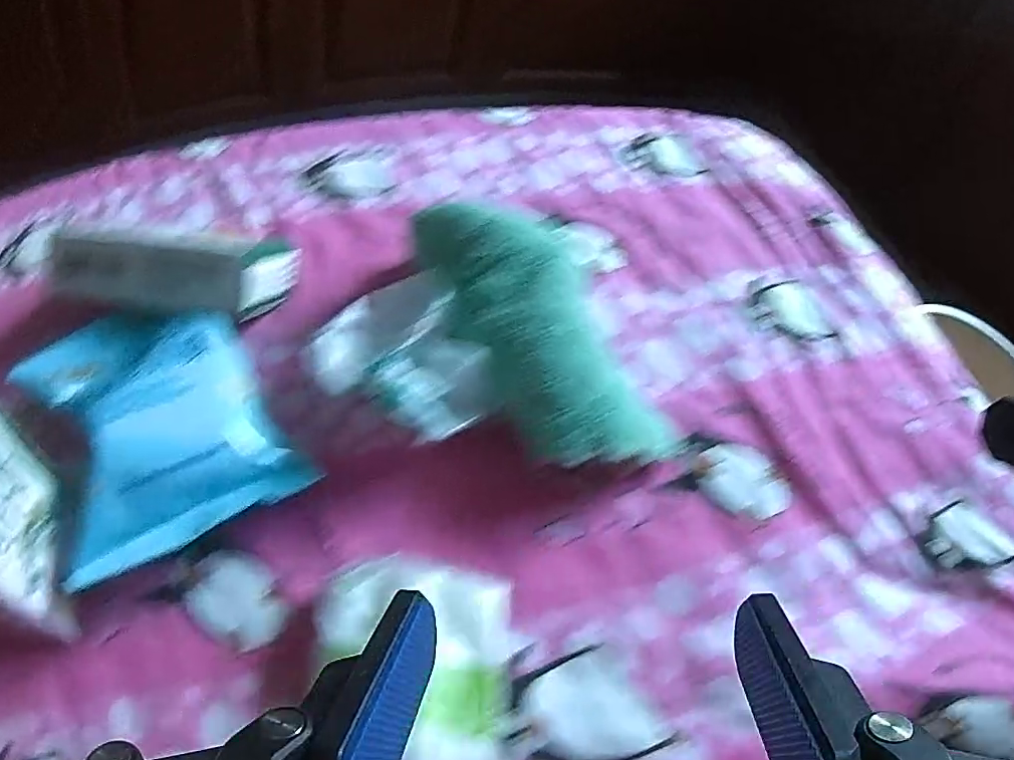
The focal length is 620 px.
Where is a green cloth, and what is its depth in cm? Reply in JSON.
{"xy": [561, 389], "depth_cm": 20.5}
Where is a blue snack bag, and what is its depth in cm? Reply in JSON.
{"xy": [188, 448], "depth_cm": 16.0}
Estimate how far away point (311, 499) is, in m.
0.199
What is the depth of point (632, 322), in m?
0.274
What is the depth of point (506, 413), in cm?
21.0
